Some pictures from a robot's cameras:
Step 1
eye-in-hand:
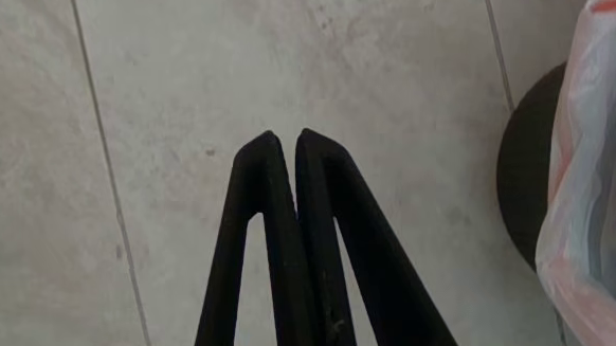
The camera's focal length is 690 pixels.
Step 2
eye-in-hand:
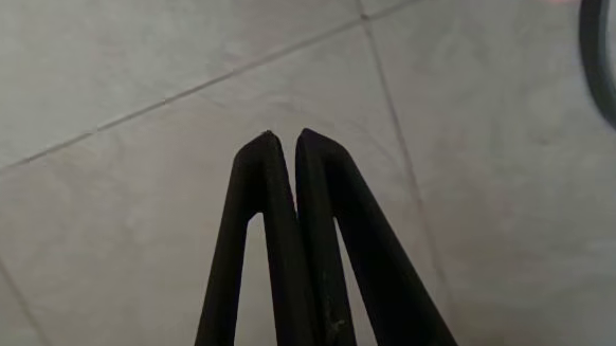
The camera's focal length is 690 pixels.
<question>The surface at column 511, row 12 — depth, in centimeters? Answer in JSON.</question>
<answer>{"result_cm": 51.6}</answer>
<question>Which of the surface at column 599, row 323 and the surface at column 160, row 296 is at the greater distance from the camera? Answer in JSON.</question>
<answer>{"result": "surface at column 599, row 323"}</answer>
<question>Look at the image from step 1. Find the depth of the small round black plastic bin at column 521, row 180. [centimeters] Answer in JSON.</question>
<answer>{"result_cm": 52.0}</answer>
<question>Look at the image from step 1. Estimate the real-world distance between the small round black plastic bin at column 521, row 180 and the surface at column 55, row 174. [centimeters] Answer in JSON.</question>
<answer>{"result_cm": 34.3}</answer>
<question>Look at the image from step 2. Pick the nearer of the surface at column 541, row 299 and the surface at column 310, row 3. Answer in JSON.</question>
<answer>{"result": "surface at column 310, row 3"}</answer>
